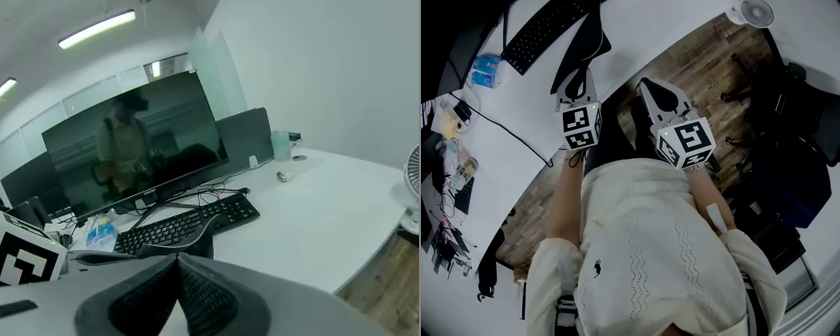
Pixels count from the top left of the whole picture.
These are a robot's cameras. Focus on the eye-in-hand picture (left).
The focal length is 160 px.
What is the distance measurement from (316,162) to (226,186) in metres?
0.382

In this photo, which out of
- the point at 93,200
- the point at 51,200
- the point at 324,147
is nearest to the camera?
the point at 93,200

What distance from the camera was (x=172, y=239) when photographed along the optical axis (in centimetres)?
39.4

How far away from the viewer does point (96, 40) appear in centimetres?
199.2

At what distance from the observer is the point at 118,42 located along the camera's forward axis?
2144mm

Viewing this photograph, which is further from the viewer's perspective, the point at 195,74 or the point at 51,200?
the point at 51,200

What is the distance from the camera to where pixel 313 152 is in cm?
71.7

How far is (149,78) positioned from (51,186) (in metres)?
2.655

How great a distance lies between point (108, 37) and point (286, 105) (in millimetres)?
3088

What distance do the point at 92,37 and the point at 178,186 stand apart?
3354 millimetres

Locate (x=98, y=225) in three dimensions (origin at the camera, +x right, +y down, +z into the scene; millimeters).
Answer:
(-413, 216, 485)

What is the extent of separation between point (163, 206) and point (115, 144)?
0.988 ft

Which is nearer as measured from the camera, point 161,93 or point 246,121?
point 161,93

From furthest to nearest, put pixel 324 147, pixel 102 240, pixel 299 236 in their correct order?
1. pixel 324 147
2. pixel 102 240
3. pixel 299 236

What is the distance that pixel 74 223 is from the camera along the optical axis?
23.97 inches

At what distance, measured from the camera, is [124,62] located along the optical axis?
2.286 metres

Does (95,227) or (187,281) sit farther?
(95,227)

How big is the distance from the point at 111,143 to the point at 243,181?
0.514 meters

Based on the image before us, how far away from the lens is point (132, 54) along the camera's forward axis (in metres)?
2.289

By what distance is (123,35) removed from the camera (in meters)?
2.135

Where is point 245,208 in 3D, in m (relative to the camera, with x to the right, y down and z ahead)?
(0.100, 0.111, 0.440)

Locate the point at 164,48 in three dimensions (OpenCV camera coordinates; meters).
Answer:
(-0.731, -2.185, 2.446)

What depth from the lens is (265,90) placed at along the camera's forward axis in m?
1.719
